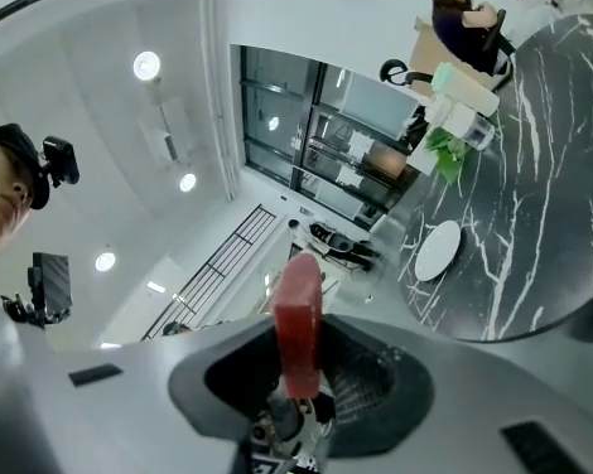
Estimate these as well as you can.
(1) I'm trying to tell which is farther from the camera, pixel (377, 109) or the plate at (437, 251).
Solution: Pixel (377, 109)
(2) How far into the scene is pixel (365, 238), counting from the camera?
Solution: 526.3 centimeters
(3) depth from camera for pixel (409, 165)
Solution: 333.2 centimeters
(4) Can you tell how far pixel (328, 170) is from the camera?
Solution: 456.5 centimeters
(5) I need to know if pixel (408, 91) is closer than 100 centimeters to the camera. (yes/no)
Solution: No
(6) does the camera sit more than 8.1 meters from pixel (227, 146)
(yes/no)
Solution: No
